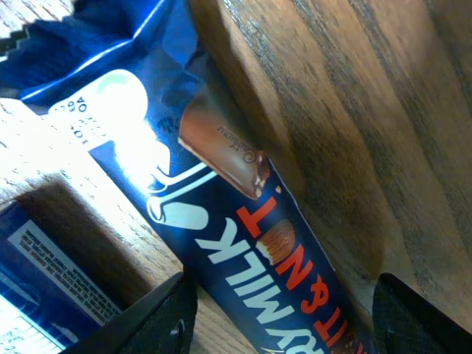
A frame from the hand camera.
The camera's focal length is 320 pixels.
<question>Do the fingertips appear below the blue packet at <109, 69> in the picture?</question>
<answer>yes</answer>
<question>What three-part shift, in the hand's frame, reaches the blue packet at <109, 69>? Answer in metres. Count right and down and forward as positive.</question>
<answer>-0.028, -0.065, -0.015</answer>
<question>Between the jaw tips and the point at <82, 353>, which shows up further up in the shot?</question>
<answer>the jaw tips</answer>
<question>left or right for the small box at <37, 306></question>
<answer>left</answer>
